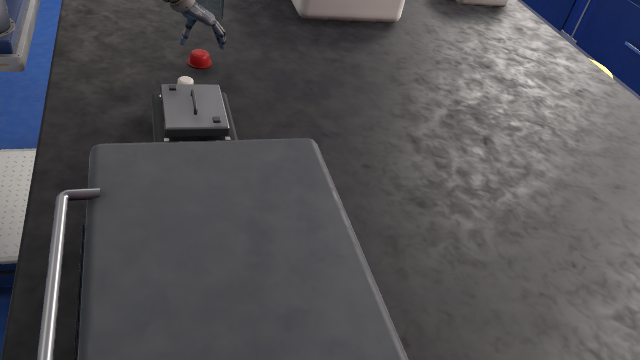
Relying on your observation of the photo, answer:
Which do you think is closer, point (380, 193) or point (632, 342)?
point (632, 342)

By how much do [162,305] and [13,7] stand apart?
1.282 meters

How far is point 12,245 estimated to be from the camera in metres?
1.835

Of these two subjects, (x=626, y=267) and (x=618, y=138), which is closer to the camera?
(x=626, y=267)

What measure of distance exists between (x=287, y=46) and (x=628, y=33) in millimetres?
3225

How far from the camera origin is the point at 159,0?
1.761 m

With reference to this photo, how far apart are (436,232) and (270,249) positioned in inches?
19.33

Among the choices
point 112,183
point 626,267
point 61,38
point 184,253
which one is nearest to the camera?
point 184,253

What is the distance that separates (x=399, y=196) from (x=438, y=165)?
173 millimetres

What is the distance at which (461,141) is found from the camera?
4.668ft

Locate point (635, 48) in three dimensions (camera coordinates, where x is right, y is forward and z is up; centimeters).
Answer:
(217.7, 380.1, 90.8)

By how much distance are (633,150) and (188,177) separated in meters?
1.278

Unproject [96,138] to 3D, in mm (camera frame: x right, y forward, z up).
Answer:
(-484, 1192, 90)

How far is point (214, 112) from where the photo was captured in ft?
3.826

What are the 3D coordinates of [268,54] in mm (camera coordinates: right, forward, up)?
(-150, 1607, 366)

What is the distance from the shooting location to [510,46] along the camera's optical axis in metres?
1.946

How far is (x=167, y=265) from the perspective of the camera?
71.2cm

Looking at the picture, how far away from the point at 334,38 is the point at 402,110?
416mm

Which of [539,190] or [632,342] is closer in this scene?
[632,342]

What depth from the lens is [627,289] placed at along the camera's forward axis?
110.7 centimetres

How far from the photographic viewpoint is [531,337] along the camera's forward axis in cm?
97.5

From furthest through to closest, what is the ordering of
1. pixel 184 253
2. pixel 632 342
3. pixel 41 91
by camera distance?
pixel 41 91
pixel 632 342
pixel 184 253

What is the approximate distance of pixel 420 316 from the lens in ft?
3.181
